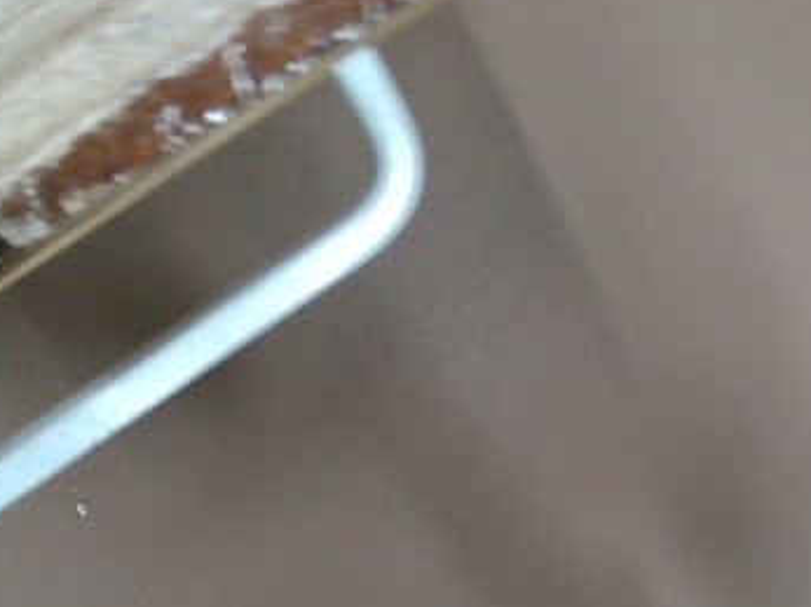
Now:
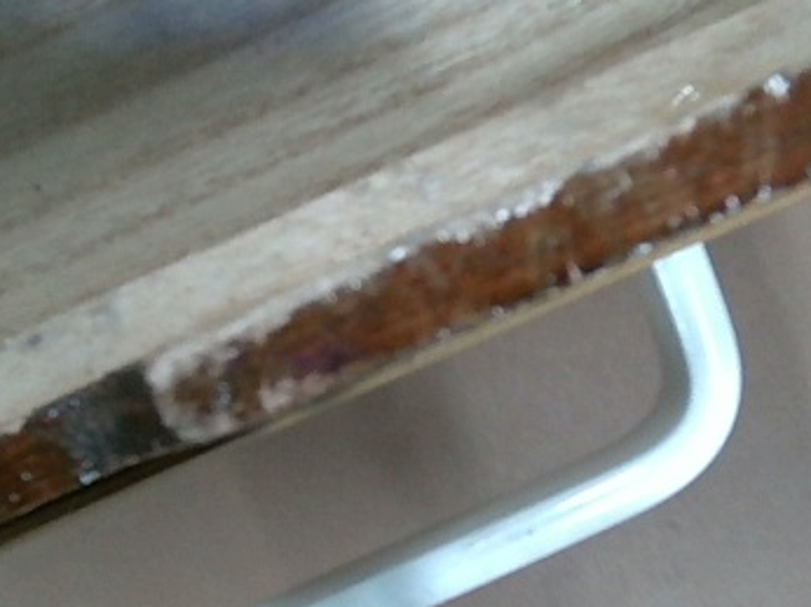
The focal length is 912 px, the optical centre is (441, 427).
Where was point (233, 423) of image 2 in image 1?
moved
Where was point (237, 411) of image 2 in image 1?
moved
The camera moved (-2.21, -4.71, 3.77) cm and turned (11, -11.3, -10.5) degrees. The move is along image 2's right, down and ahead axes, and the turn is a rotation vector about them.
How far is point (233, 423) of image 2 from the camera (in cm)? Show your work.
Match in image 1: it moved, so can't triangulate
Depth by eye ≈ 9.2 cm
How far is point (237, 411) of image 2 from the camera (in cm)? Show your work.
Match in image 1: it moved, so can't triangulate
Depth by eye ≈ 9.1 cm
